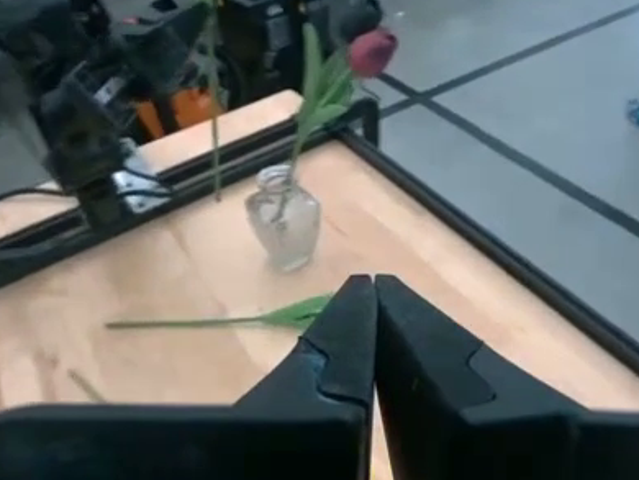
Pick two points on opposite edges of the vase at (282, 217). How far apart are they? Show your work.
True span ≈ 8.1 cm
Edge pixels: (254, 232), (317, 200)
Span in the image = √((317 - 254)² + (232 - 200)²) = 71 px
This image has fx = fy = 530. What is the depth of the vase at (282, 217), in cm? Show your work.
Distance from the camera = focal length · true span / span in the image = 530 · 8.1 / 71 = 60.5 cm
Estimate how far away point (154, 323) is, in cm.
60.6
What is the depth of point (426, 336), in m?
0.08
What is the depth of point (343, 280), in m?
0.64
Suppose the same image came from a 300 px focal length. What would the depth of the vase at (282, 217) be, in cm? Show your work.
Distance from the camera = focal length · true span / span in the image = 300 · 8.1 / 71 = 34.2 cm
